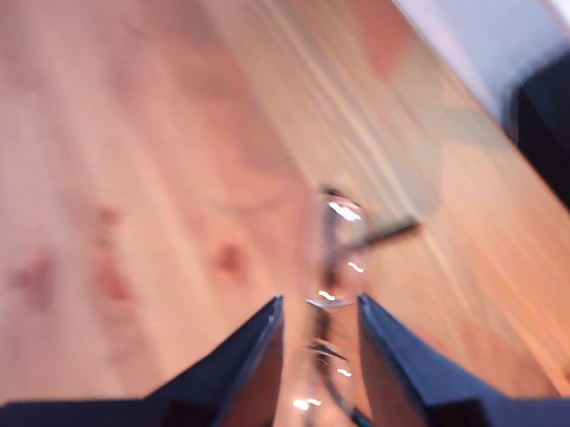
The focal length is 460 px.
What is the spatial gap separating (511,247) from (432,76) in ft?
0.281

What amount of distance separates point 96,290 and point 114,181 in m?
0.075

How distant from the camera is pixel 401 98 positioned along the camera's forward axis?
8.62 inches

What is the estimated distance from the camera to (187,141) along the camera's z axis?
0.940 feet

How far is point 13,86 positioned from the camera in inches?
15.37

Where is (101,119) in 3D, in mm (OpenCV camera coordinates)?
(-129, -66, 330)

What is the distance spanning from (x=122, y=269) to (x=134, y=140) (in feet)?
0.280

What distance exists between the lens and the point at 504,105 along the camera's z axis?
19.6 cm

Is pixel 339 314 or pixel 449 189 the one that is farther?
pixel 339 314

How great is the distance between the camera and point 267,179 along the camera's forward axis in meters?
0.254

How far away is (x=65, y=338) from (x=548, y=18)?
34.3 cm

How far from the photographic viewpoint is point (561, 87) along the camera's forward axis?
0.610 ft

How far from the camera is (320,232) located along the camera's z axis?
0.772 feet

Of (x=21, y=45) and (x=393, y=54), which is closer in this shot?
(x=393, y=54)

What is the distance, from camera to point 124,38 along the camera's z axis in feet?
1.063

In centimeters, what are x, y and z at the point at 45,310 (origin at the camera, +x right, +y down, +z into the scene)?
(-17.4, 7.1, 34.5)

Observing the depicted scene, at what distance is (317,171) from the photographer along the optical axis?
0.239 metres

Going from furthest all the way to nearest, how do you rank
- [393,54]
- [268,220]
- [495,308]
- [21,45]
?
[21,45]
[268,220]
[393,54]
[495,308]

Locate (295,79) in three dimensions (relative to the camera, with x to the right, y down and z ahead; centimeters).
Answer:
(0.6, -7.3, 25.0)

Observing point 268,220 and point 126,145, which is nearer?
point 268,220

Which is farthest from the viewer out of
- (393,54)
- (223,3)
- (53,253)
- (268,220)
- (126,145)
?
(53,253)

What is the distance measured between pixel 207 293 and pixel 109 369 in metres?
0.095

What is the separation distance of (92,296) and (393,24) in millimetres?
255
